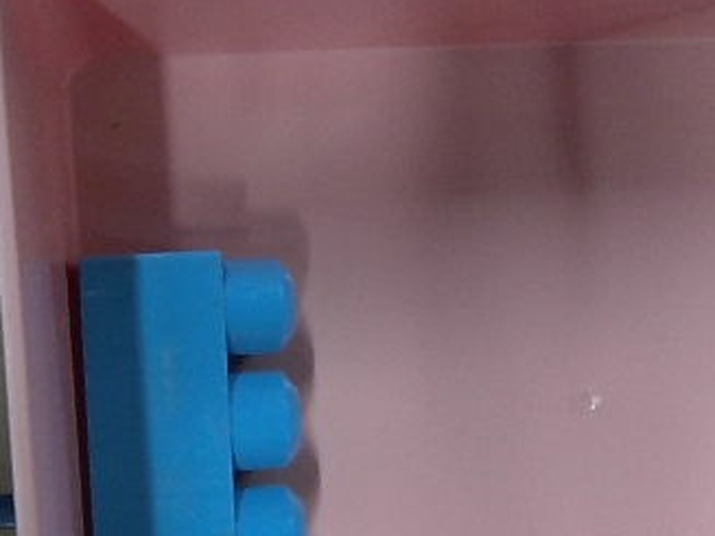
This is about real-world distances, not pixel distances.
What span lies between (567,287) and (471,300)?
31 mm

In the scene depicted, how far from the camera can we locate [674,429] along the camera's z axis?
33.2 centimetres

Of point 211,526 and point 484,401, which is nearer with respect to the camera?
point 211,526

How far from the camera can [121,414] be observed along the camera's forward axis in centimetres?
26.4

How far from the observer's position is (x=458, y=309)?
12.45 inches

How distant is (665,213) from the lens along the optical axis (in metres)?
0.331

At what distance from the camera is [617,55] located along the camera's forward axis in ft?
1.077

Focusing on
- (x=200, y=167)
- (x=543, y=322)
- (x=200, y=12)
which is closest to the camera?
(x=200, y=12)

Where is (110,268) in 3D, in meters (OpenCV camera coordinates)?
(-0.065, 0.000, 0.263)

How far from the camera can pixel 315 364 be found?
0.306 metres

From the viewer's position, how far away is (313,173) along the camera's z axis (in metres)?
0.307

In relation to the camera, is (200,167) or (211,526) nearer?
(211,526)

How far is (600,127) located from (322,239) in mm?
95

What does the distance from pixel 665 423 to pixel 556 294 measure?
5.5 cm

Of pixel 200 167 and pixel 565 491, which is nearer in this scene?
pixel 200 167

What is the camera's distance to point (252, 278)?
27.5cm

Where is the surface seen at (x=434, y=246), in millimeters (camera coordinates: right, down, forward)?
(23, -7, 315)

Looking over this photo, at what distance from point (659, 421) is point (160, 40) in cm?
19.4

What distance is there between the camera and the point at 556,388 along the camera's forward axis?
1.059ft

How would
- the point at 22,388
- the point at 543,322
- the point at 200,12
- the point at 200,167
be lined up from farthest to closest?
the point at 543,322 → the point at 200,167 → the point at 200,12 → the point at 22,388

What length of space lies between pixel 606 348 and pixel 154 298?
14.6 cm

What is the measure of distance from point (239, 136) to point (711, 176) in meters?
0.152

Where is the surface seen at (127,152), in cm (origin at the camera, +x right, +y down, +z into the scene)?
(-6.8, -3.4, 29.5)
